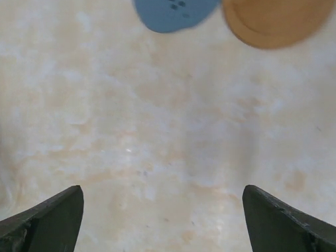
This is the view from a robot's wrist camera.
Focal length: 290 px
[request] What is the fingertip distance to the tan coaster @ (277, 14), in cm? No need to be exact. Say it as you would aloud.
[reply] Eighteen centimetres.
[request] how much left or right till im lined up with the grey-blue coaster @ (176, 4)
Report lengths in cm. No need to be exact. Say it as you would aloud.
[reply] Right: one centimetre.
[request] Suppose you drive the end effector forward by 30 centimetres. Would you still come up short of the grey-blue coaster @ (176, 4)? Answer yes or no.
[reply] No.
